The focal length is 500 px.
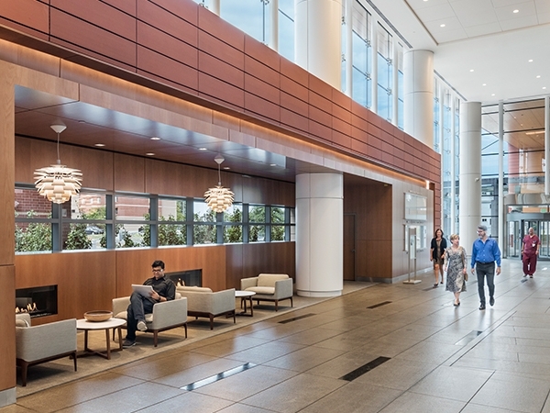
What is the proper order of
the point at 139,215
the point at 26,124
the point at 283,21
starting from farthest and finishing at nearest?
the point at 283,21, the point at 139,215, the point at 26,124

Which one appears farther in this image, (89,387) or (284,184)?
(284,184)

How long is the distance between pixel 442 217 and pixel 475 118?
672 cm

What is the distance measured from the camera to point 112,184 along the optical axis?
30.6ft

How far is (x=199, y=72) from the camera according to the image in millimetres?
7672

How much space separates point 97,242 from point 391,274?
935 centimetres

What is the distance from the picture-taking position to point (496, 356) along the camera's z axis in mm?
6602

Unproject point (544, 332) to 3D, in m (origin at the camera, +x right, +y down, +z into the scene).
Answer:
(4.39, 2.05, 8.13)

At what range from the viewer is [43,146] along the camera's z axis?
8.10m

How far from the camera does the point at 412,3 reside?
15.7m

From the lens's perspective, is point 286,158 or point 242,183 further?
point 242,183

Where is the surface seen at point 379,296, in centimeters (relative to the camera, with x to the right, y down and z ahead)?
(258, 224, 1240)

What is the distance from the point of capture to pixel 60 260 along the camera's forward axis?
824 centimetres

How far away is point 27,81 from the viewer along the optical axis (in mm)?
4949

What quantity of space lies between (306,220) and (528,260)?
9.15 metres

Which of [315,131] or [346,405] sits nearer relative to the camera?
[346,405]

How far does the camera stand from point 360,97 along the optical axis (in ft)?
54.0

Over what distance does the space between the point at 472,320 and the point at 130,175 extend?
7.01 m

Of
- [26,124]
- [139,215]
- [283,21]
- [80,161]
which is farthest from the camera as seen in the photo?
[283,21]

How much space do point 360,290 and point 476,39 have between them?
1117cm

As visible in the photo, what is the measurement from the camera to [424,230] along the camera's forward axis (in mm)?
18812

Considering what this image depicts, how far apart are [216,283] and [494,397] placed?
7760mm

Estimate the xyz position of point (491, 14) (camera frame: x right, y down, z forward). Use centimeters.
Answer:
(717, -635, 1653)
